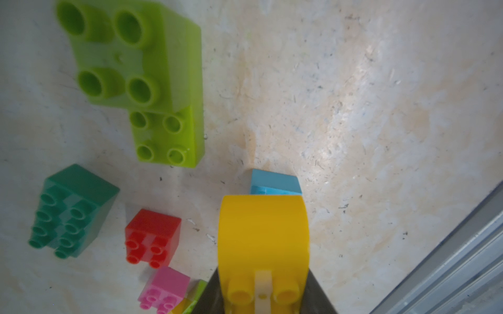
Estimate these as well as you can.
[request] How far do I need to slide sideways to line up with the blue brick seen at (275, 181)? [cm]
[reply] right 1.1 centimetres
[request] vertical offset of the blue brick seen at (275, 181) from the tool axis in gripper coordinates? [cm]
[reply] up 3.0 centimetres
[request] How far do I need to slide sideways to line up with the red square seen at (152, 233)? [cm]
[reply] left 7.3 centimetres
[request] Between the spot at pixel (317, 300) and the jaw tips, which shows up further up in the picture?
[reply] the jaw tips
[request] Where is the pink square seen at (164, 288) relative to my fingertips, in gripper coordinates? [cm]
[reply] left 8.3 centimetres, down 7.2 centimetres and forward 3.1 centimetres
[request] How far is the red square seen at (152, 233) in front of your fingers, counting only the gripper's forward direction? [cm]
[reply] 2.7 centimetres
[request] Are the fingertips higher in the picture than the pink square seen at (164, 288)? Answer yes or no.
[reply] yes
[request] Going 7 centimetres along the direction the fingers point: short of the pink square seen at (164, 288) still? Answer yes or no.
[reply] no
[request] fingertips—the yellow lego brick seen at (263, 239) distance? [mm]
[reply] 40 millimetres
